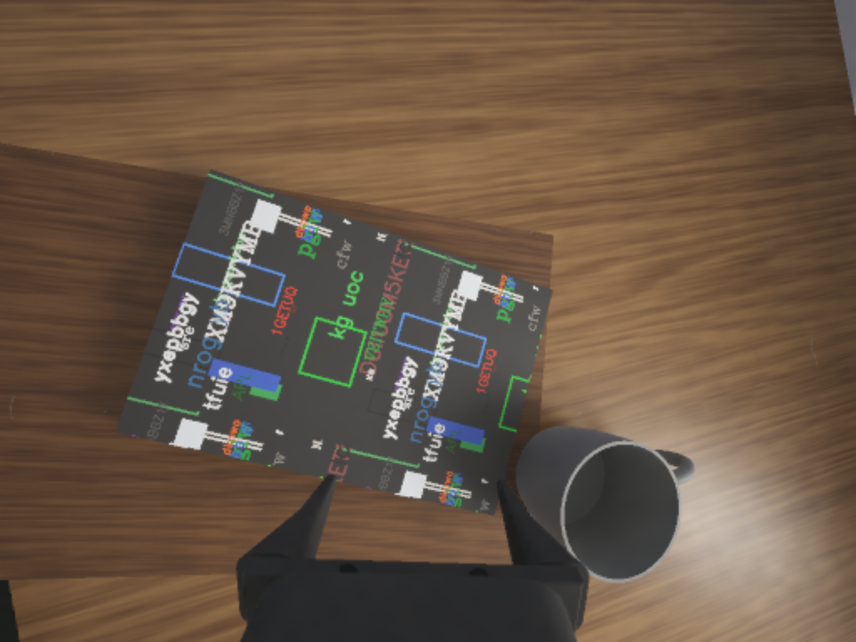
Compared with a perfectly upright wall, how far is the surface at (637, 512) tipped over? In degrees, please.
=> 3 degrees
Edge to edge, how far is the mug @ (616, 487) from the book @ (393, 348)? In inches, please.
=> 0.6 inches
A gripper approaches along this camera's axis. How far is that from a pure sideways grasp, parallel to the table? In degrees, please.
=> 77 degrees
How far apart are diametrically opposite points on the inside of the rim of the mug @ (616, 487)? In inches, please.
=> 3.2 inches
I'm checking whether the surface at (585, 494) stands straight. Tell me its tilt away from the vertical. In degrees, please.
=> 90 degrees
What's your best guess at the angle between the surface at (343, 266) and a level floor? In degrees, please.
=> 0 degrees
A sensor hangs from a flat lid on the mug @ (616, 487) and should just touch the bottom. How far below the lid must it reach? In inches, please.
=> 2.7 inches
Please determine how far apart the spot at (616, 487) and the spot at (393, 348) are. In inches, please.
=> 8.0 inches
